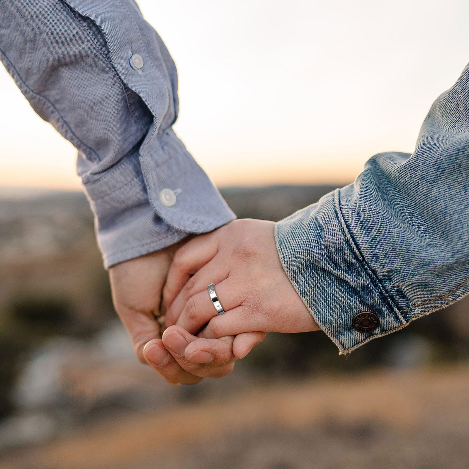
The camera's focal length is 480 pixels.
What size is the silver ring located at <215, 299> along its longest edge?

2.0 centimetres

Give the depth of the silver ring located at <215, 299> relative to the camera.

31.1 centimetres

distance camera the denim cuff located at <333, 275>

28.2 centimetres

